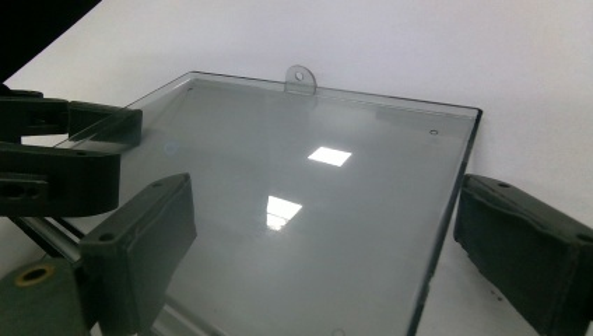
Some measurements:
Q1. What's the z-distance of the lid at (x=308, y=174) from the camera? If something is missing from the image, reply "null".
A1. 14.0 centimeters

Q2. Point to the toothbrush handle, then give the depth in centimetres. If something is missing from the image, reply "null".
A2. null

